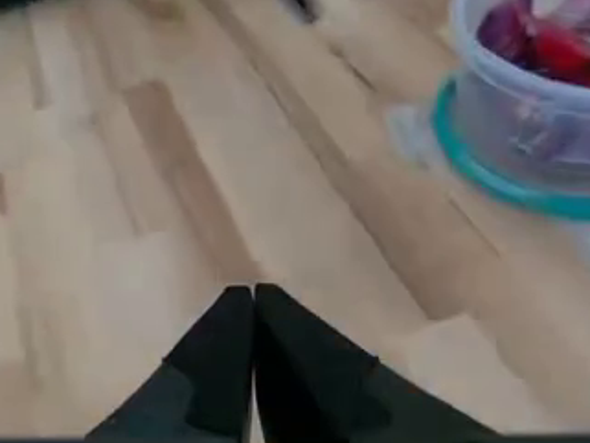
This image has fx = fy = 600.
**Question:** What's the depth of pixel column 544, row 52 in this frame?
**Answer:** Around 36.1 centimeters.

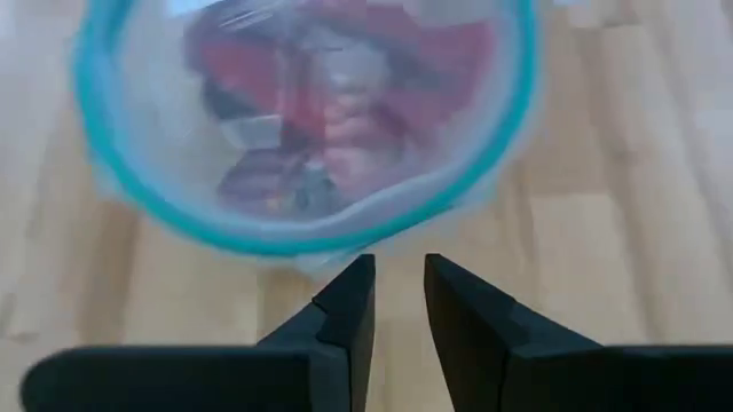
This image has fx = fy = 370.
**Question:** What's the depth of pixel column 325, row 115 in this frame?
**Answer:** Around 21.8 centimeters.

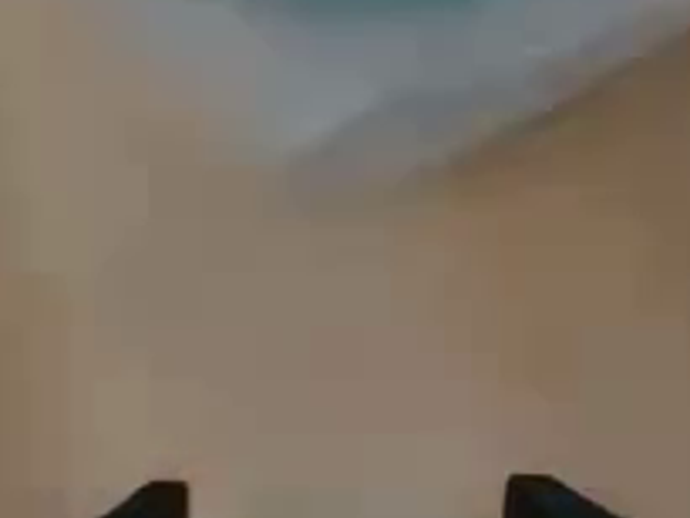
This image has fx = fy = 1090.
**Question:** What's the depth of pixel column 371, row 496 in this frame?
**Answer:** Around 11.6 centimeters.

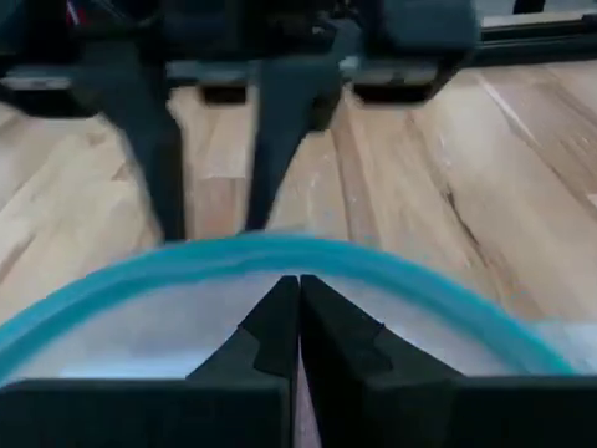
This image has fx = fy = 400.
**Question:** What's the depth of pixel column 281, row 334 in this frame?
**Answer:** Around 7.2 centimeters.

